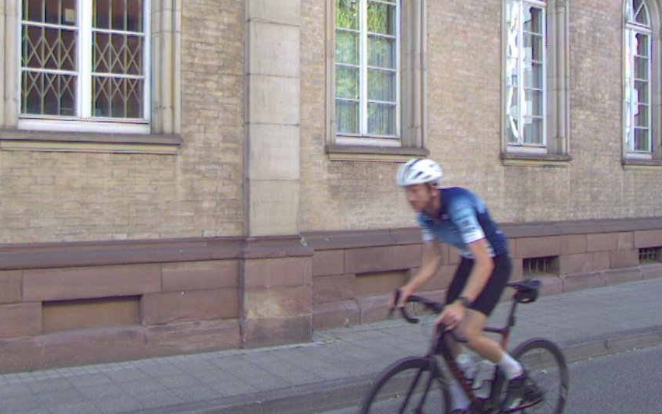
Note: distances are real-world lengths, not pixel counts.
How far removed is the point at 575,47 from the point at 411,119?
11.9 ft

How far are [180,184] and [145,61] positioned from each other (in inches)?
43.0

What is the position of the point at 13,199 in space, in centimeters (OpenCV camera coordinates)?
(-250, -5, 580)

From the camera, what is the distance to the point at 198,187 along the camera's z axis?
667cm

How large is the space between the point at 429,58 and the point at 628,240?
5.00 metres

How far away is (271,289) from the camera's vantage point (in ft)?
22.6

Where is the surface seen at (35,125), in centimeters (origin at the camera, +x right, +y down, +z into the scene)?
(-237, -62, 592)

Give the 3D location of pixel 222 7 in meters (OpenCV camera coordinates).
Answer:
(-0.98, -1.73, 6.79)

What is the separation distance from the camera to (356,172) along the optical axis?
27.0 feet

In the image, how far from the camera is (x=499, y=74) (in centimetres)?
997

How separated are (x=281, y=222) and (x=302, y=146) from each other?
99 centimetres

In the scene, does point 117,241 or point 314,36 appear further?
point 314,36

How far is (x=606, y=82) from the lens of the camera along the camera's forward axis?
11773 millimetres

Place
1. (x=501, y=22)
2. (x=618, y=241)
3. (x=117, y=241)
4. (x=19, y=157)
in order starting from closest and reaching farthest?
(x=19, y=157)
(x=117, y=241)
(x=501, y=22)
(x=618, y=241)

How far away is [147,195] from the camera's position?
253 inches

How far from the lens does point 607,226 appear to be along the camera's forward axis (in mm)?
11673

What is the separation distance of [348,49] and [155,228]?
3288mm

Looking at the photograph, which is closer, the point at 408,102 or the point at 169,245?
the point at 169,245

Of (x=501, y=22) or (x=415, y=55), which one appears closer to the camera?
(x=415, y=55)

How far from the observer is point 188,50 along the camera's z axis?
6.59m

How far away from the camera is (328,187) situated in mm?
7944

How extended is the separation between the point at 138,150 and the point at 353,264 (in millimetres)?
2786

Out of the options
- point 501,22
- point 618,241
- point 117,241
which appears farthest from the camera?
point 618,241
